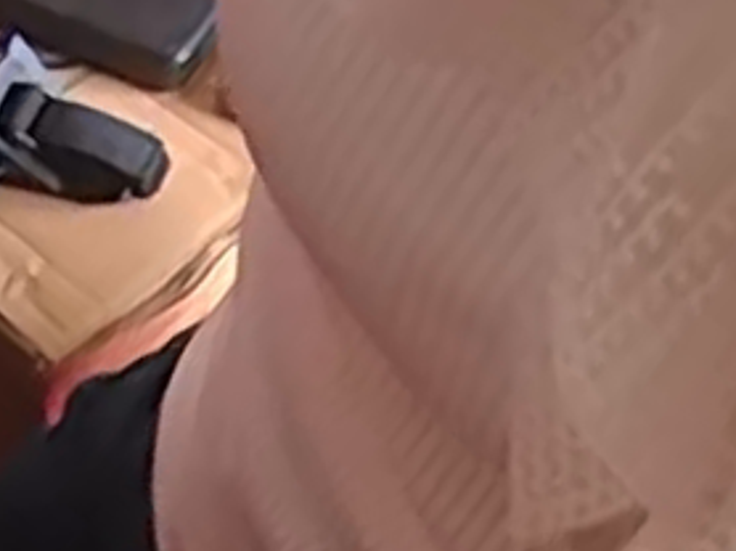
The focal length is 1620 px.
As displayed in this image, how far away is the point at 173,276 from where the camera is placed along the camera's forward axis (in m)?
0.65

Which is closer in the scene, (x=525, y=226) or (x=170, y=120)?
(x=525, y=226)

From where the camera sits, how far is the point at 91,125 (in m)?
0.65

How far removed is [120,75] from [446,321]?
19.25 inches

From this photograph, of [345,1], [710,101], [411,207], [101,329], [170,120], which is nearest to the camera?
[710,101]

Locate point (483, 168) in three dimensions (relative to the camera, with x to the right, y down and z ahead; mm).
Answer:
(17, -16, 239)

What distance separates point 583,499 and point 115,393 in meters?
0.33

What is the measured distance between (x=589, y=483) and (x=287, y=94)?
8.5 cm

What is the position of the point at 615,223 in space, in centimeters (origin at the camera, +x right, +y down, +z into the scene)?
(3.0, -0.6, 19.9)

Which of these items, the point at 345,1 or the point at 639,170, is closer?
the point at 639,170

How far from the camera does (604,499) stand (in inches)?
8.99

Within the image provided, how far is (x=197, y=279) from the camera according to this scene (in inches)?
25.49

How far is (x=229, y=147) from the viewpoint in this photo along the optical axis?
686 mm

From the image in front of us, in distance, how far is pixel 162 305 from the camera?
0.64 metres

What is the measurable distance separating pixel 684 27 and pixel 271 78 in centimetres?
10.1

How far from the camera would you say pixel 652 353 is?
0.20 m

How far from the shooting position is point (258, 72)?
282 millimetres

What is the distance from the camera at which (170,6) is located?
2.344 ft

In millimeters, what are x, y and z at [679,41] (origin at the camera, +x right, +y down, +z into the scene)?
(37, -28, 192)

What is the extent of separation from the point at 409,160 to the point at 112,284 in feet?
1.34

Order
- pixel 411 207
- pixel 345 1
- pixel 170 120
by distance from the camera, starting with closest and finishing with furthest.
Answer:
pixel 345 1 < pixel 411 207 < pixel 170 120
